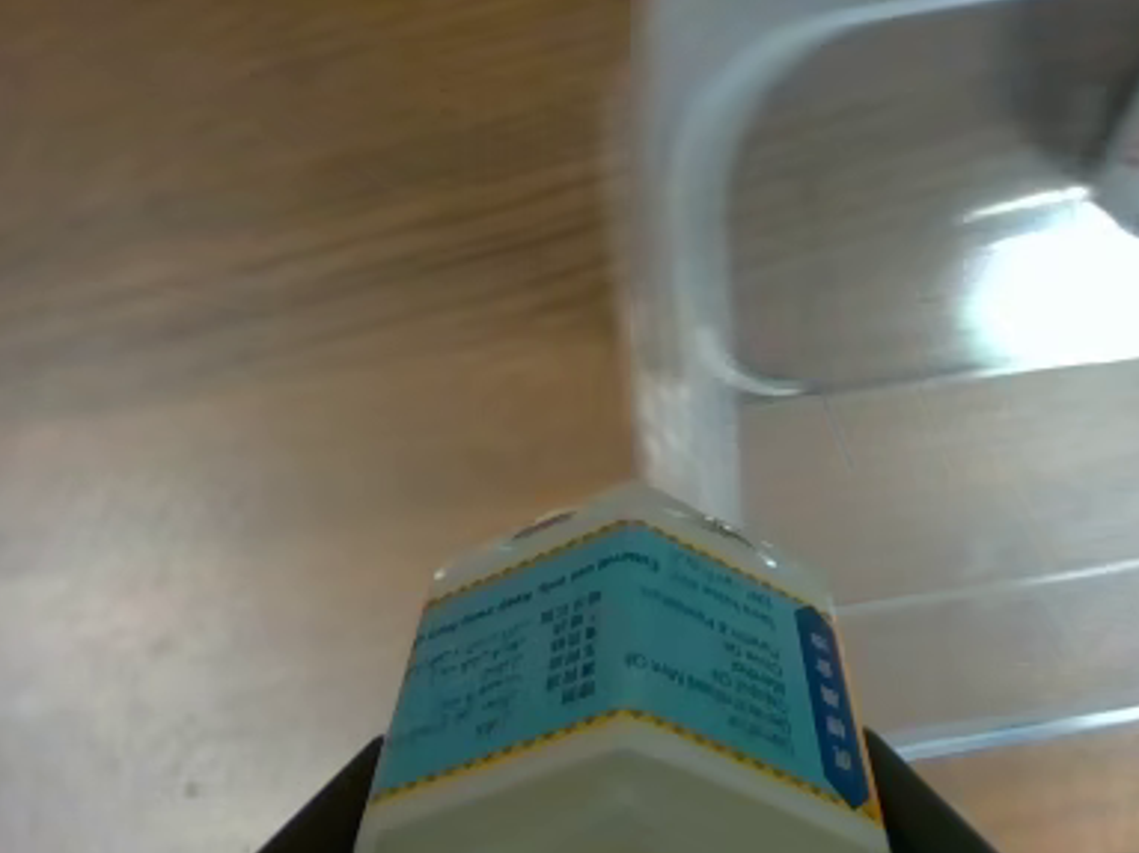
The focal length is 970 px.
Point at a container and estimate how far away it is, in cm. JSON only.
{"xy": [626, 809], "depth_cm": 6.1}
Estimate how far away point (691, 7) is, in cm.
19.0
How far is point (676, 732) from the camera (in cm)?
6.7
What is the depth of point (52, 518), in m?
0.24
